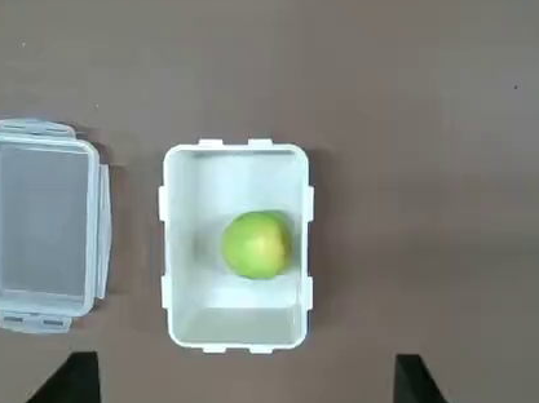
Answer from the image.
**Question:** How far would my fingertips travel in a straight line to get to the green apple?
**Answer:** about 404 millimetres

